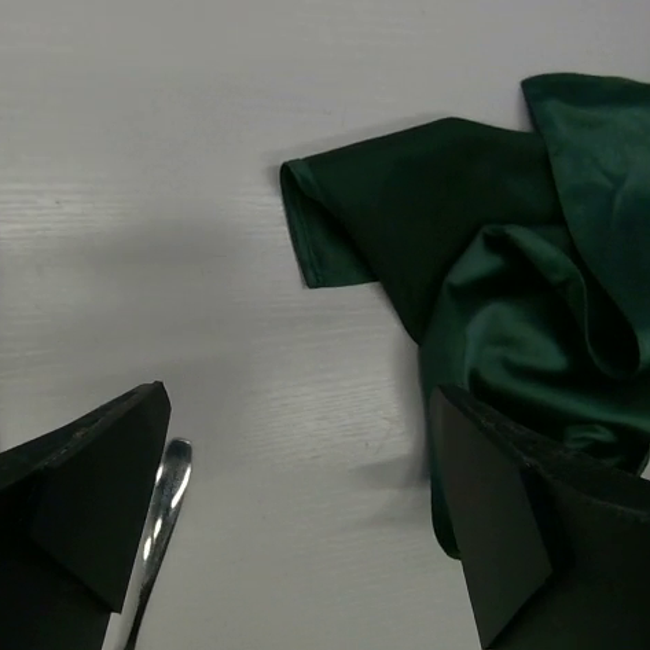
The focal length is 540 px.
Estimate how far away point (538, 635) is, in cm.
8.5
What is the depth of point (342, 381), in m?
0.268
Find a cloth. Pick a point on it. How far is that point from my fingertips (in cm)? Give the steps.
Where the fingertips would meet: pixel (297, 396), depth ≈ 14.9 cm
Cloth: pixel (564, 267), depth ≈ 26.7 cm
Forward = object depth − fingertip depth = 26.7 − 14.9 = 11.8 cm
Right of the fingertips ≈ 12.8 cm
Down from the fingertips ≈ -5.1 cm
Distance = √(forward² + right² + down²) = √(11.8² + 12.8² + (-5.1)²) = 18.1 cm
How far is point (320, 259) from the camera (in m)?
0.255
